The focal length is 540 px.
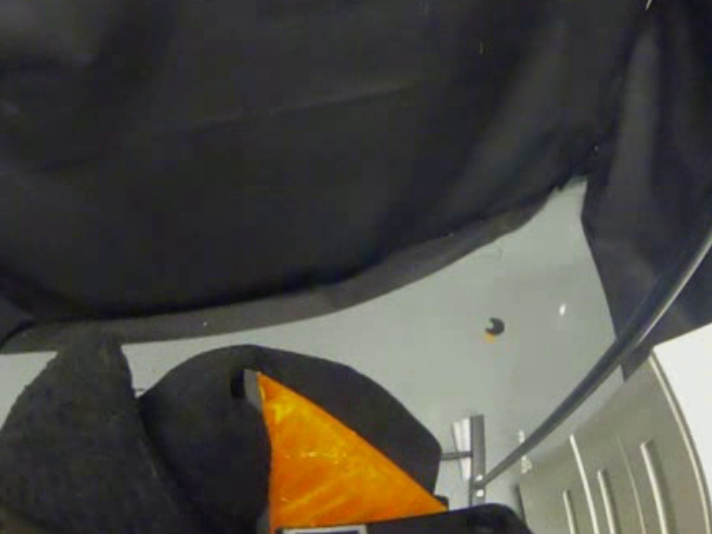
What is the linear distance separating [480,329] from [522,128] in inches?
19.63

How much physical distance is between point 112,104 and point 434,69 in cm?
56.4

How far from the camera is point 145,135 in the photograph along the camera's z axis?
81.6cm

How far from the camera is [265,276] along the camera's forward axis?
1205mm

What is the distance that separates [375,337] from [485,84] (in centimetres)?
66.3

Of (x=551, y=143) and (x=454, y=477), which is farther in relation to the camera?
(x=551, y=143)

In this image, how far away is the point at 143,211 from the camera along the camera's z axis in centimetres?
95.3

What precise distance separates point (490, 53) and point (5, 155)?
916 millimetres

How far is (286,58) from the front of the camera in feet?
2.519

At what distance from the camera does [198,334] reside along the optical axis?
1.264 meters

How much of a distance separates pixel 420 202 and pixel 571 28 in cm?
52.9

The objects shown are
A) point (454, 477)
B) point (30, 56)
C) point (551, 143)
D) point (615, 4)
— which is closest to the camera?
point (30, 56)

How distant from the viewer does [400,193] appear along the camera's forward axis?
1096 millimetres

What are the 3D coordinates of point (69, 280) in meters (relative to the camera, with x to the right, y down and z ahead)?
(-0.644, 0.058, 1.077)

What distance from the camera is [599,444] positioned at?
54.6 centimetres

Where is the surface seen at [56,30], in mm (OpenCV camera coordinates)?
(-443, -394, 615)

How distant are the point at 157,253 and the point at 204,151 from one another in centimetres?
31.9

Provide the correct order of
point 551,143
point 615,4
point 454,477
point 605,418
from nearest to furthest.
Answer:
point 605,418 → point 615,4 → point 454,477 → point 551,143

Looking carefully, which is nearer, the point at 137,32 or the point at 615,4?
the point at 137,32

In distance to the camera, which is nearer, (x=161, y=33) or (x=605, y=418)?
(x=605, y=418)

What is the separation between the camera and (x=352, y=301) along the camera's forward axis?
126.3 cm

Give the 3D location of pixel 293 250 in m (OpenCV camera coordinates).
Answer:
(-0.137, -0.040, 1.152)

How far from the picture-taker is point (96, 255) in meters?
1.030
